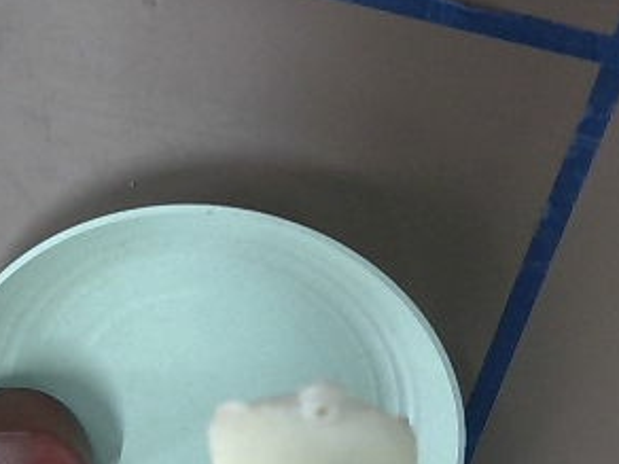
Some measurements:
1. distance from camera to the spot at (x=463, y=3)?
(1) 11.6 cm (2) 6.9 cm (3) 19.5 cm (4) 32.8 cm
4
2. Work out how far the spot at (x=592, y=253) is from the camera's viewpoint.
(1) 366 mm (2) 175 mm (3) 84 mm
1
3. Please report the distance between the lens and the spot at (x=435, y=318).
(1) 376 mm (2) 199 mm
1
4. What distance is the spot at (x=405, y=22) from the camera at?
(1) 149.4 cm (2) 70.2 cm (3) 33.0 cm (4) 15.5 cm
3
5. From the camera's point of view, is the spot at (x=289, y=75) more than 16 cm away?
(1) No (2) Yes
2
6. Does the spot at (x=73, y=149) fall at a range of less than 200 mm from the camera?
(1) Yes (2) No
2
